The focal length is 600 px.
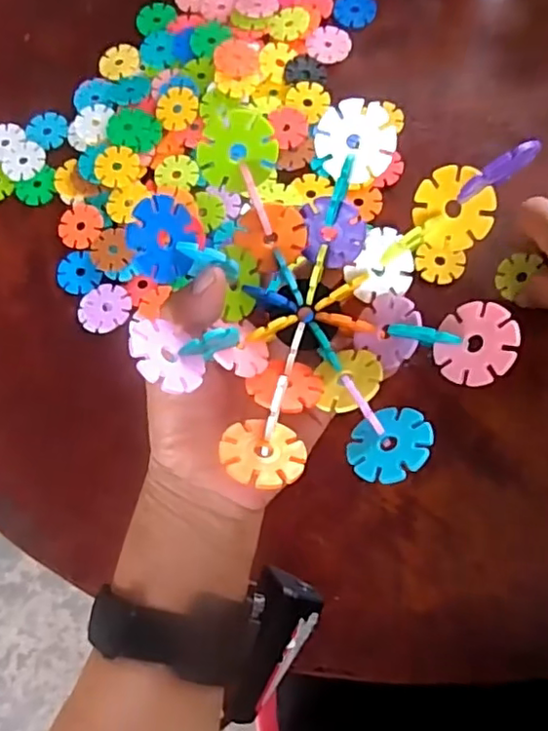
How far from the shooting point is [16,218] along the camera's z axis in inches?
16.82

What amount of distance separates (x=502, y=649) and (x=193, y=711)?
0.569 ft

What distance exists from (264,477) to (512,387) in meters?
0.222

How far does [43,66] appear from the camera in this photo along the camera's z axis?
1.506 feet

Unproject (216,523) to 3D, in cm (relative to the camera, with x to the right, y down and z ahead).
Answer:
(-2.5, 7.0, 26.4)

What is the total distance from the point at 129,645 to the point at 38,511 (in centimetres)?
15.0

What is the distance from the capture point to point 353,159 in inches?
9.53

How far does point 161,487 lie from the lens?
26.5 cm

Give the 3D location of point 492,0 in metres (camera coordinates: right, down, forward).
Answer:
(0.164, -0.274, 0.463)

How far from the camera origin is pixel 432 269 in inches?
15.73

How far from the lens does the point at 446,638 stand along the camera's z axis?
0.332 m

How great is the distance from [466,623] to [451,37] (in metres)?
0.402

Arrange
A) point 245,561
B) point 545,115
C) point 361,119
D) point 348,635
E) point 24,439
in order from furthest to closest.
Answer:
point 545,115 → point 24,439 → point 348,635 → point 245,561 → point 361,119

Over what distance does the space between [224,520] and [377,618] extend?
130mm

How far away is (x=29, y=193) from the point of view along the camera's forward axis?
42.8 centimetres

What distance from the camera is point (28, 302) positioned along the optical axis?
15.98 inches

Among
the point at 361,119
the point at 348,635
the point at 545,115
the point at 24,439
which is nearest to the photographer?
the point at 361,119

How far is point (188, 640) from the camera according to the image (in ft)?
0.834

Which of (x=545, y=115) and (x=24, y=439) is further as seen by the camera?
(x=545, y=115)

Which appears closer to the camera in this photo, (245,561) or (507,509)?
(245,561)

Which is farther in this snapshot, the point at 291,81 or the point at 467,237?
the point at 291,81

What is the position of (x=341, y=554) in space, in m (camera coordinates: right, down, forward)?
(0.039, 0.109, 0.347)

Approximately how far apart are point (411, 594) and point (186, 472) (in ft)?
0.527
